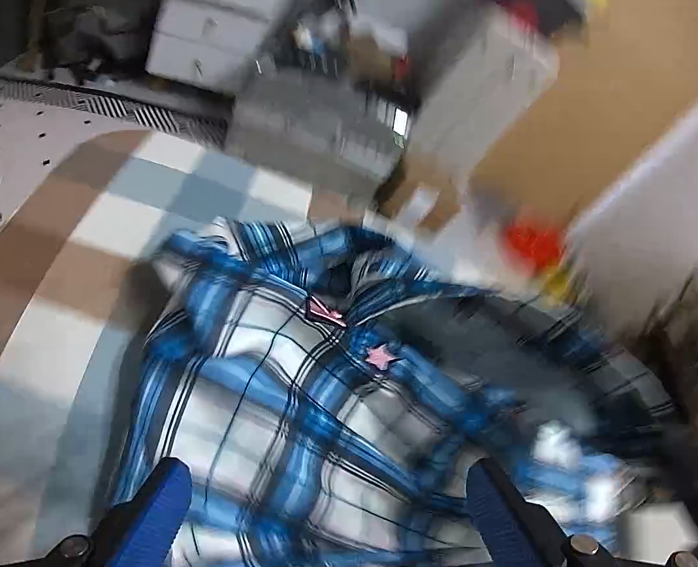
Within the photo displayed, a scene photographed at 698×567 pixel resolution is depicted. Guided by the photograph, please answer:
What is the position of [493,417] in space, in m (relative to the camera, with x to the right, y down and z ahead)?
(0.118, 0.104, 0.295)

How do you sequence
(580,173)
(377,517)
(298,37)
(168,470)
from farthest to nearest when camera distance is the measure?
(580,173) > (298,37) > (377,517) > (168,470)

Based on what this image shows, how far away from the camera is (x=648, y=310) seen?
1.394m

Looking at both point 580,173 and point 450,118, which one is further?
point 580,173

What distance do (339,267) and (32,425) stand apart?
27.6 cm

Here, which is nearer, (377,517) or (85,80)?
(377,517)

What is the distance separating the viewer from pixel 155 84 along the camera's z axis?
1.192 metres

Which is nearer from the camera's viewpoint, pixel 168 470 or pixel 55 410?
pixel 168 470

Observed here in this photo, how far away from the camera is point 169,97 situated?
1210mm

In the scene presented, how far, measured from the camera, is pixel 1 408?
0.557 ft

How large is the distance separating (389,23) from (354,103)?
69.6 centimetres

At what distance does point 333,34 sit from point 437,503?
115.8cm

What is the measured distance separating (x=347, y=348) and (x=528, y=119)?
1788 mm

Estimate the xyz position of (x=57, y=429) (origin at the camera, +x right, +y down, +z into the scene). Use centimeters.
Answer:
(-17.6, 8.0, 18.3)

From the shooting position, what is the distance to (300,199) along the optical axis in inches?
16.92

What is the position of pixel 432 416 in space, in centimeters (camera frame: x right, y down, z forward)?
(6.6, 10.1, 29.2)

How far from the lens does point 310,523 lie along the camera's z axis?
0.736 feet

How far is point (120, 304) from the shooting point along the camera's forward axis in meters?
0.258

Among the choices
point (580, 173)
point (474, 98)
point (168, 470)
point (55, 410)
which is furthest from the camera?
point (580, 173)

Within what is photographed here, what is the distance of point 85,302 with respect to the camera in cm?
24.4

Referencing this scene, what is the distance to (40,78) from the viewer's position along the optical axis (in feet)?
3.325

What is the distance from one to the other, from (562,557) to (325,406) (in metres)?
0.221

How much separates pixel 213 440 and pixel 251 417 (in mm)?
30
